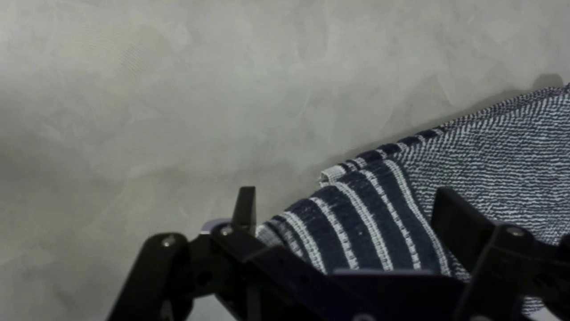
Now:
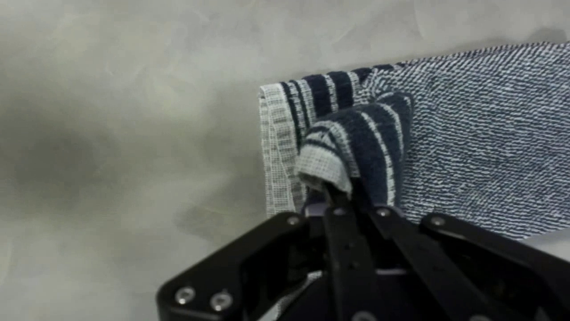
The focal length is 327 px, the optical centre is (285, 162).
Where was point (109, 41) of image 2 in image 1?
[178, 182]
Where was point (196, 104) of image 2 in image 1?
hidden
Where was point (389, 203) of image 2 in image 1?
moved
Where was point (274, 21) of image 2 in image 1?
[325, 123]
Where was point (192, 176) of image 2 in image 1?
hidden
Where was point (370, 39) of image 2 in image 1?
[409, 118]
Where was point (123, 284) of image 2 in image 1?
out of view
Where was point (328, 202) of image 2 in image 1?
on the gripper
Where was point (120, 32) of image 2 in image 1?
[187, 170]
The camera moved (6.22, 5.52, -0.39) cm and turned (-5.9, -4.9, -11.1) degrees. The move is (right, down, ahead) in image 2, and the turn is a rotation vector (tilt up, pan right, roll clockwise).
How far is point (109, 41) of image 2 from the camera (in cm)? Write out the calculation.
Same point in image 1: (178, 182)
Lens distortion: small
Without the rotation = (178, 182) rotated by (5.9, 4.9, 11.1) degrees = (209, 131)
Parallax in x = 209 - 109 = 100 px
Pixels from centre = 209 - 285 = -76 px
Depth = (focal length * move right - pixels from centre * move ahead) / parallax = (327 * 6.22 - (-76) * (-0.39)) / 100 = (2033.94 - 29.64) / 100 = 2004.3 / 100 = 20.0 cm
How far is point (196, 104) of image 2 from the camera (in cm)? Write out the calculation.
Same point in image 1: hidden, so can't triangulate
Depth by eye ≈ 21.6 cm
